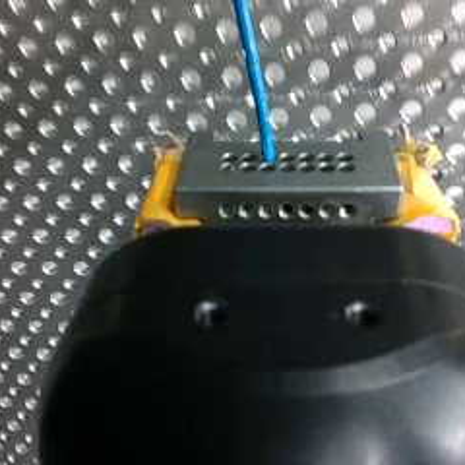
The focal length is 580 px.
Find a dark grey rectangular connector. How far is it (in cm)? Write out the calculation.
Location: (332, 183)
Edges: (179, 178), (398, 178)
Size in pixels = 398 - 179 = 219 px
Actual size: about 4.6 cm
Distance = focal length * actual size / size in pixels = 580 * 4.6 / 219 = 12.2 cm
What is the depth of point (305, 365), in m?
0.07
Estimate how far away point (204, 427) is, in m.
0.07
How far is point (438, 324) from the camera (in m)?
0.08
